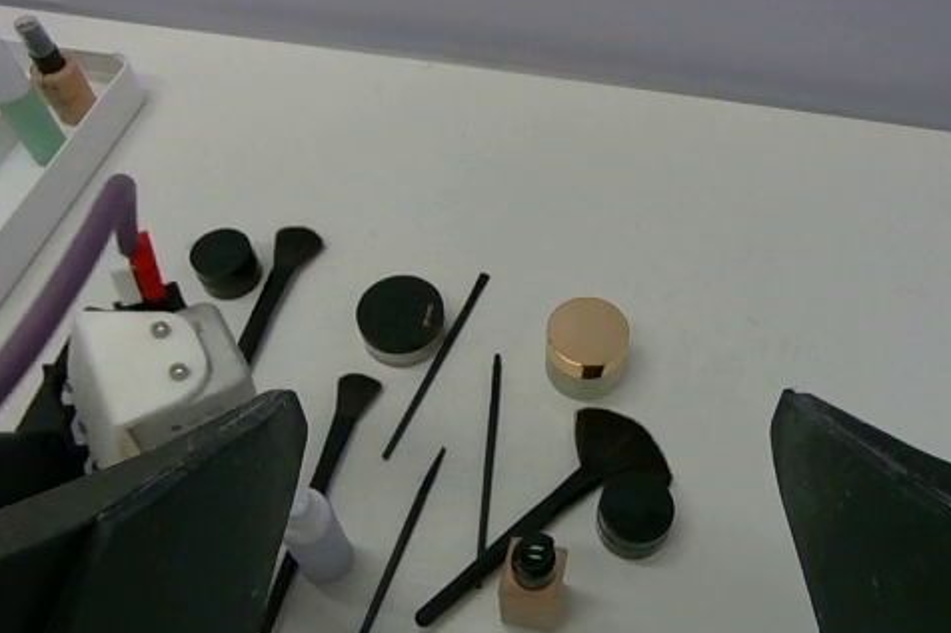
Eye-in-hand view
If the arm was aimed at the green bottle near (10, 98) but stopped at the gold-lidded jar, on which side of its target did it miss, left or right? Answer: right
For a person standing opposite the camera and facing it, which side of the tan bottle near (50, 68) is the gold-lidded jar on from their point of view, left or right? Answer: left
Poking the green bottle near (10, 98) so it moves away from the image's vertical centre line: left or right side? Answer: right
